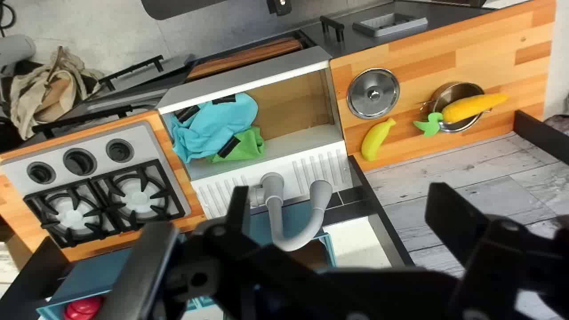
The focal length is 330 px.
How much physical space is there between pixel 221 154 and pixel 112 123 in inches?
7.99

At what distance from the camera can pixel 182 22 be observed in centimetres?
104.8

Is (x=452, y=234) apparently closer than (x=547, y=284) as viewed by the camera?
No

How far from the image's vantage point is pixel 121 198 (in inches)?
25.48

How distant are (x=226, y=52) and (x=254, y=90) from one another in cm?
43.7

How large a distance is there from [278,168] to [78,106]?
0.624 meters

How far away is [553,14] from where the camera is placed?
0.559 meters

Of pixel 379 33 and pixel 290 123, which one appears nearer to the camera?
pixel 379 33

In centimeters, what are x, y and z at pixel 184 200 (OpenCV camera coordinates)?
(-20.8, 8.4, 67.9)

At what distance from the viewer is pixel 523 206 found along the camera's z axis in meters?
0.503

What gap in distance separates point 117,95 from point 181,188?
1.331ft

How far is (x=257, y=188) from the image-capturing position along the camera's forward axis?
0.648m

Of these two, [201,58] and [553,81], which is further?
[201,58]

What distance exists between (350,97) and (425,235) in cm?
27.0

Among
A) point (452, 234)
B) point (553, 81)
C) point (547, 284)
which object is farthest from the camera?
point (553, 81)

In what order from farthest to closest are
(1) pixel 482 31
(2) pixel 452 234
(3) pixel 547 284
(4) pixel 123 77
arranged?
(4) pixel 123 77
(1) pixel 482 31
(2) pixel 452 234
(3) pixel 547 284

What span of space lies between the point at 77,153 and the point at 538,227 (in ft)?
2.500

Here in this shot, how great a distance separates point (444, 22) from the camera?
1.887 feet

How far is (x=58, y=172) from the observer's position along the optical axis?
617 mm

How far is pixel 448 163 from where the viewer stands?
25.05 inches

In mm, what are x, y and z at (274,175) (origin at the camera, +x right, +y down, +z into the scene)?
(-21, 31, 667)

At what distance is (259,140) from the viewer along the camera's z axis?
65.5cm

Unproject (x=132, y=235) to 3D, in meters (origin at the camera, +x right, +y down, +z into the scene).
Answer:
(-0.327, 0.163, 0.705)
